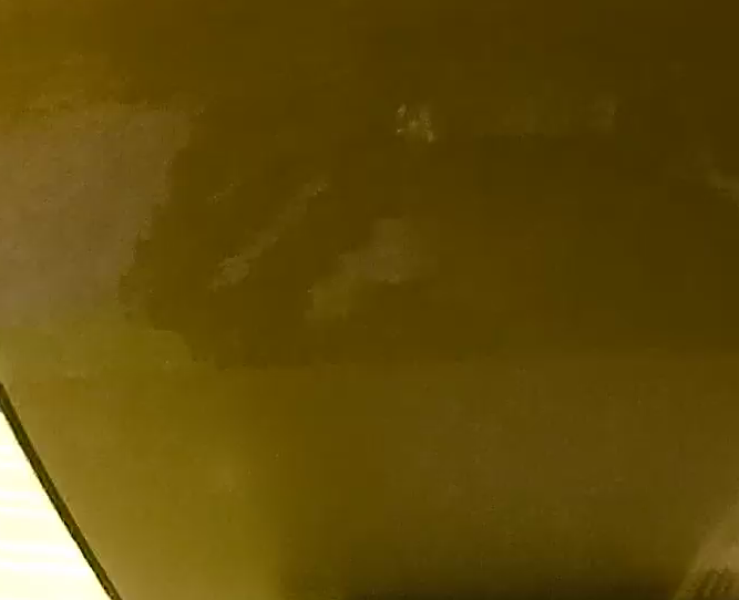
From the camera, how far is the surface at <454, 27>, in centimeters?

8.7 cm

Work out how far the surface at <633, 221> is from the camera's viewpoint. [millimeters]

98 mm

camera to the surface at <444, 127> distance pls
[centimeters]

9.4 cm

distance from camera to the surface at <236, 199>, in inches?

4.0 in

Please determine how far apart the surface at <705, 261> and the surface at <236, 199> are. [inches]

2.3 in

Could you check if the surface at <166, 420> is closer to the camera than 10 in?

Yes

